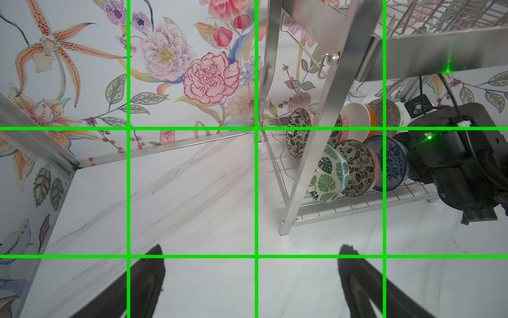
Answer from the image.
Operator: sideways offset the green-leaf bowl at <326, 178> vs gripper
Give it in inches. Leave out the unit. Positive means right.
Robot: 6.6
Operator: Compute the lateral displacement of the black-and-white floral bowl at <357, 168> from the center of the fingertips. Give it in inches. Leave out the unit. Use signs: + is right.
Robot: 8.7
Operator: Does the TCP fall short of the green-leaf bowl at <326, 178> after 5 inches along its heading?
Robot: yes
